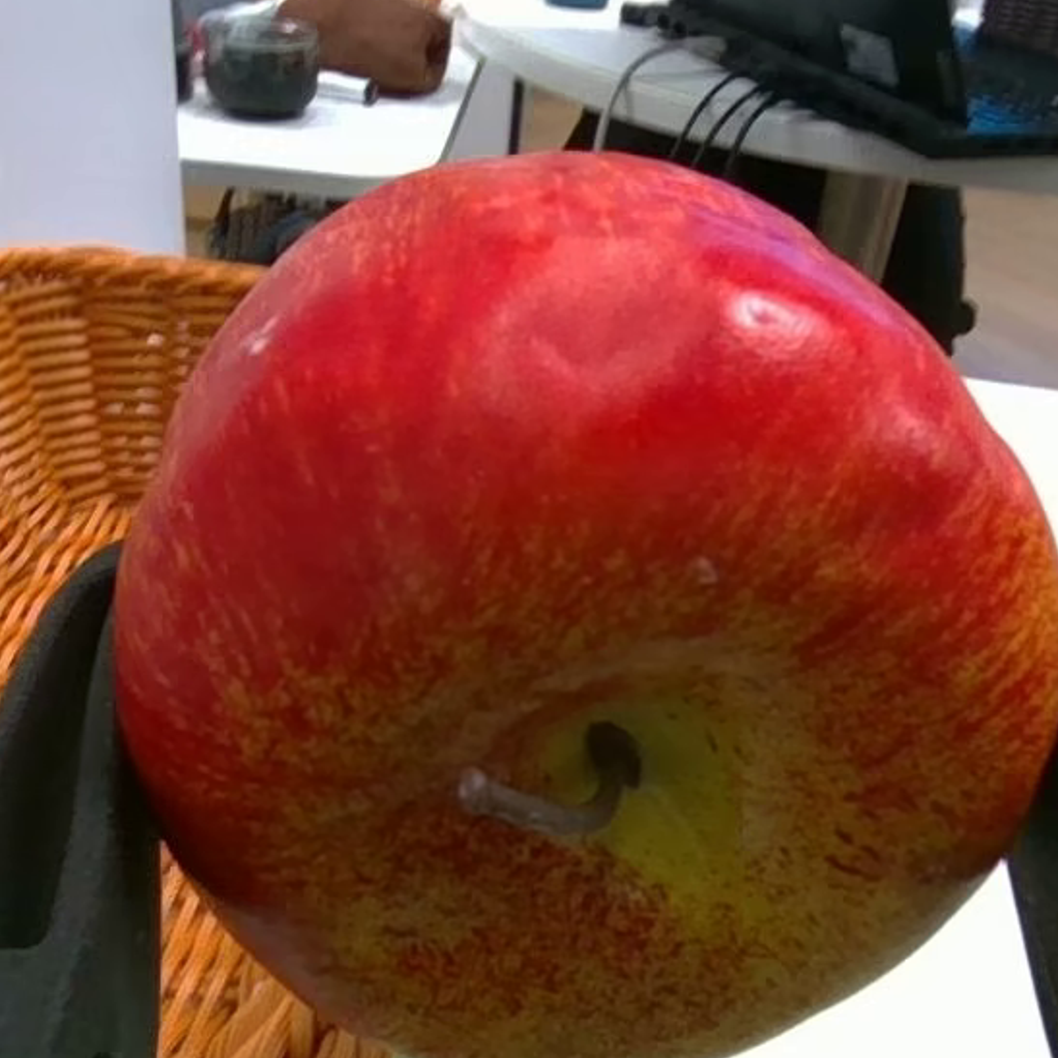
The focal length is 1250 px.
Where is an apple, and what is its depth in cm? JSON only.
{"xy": [596, 625], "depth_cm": 8.1}
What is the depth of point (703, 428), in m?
0.077
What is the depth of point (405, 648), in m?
0.081
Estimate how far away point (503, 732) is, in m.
0.089
